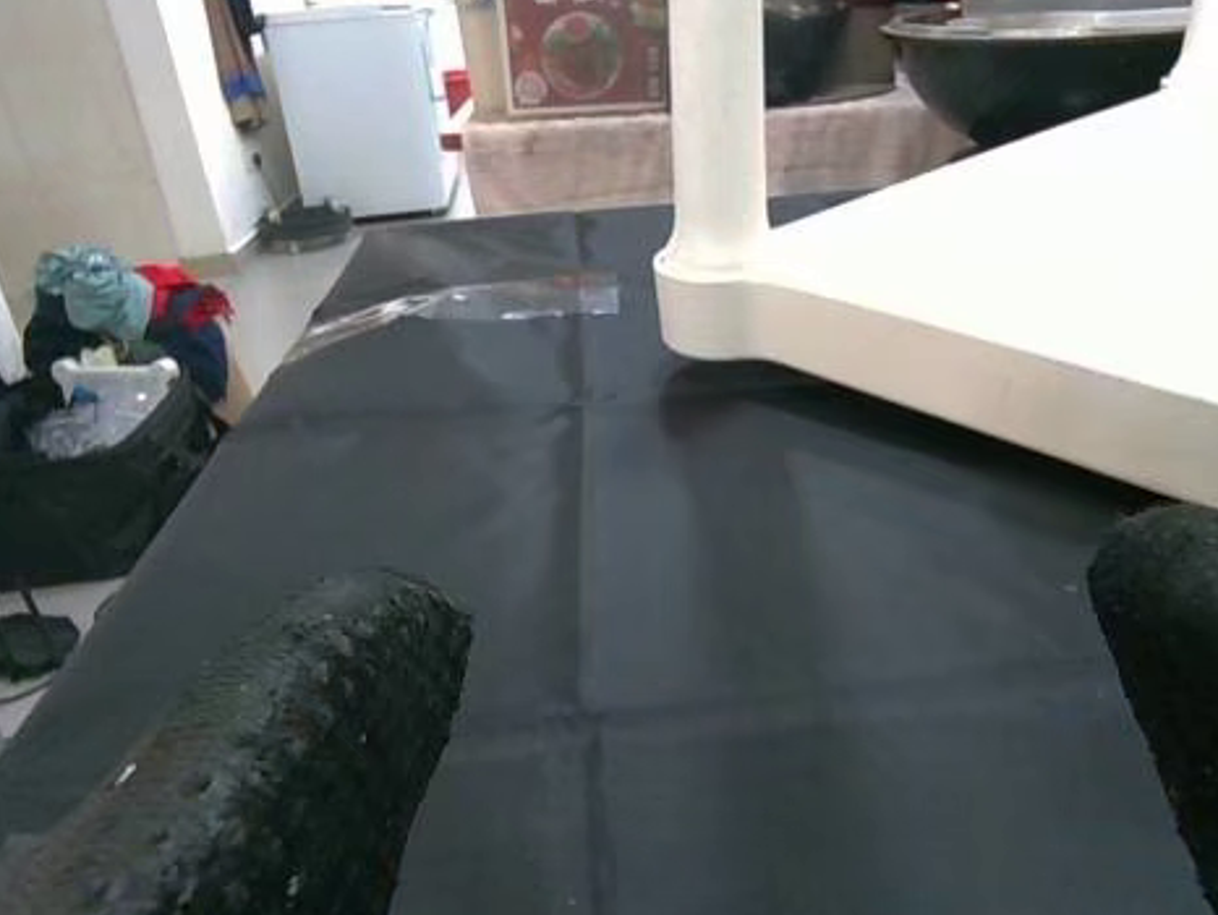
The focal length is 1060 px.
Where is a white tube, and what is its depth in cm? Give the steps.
Position in the image: (709, 233)
Opposite edges: (674, 78), (763, 78)
Span in pixels = 763 − 674 = 89 px
Actual span ≈ 3.4 cm
Distance = focal length × actual span / span in pixels = 1060 × 3.4 / 89 = 40.5 cm
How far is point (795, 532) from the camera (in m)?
0.33
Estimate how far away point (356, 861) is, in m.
0.08
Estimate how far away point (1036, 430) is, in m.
0.35
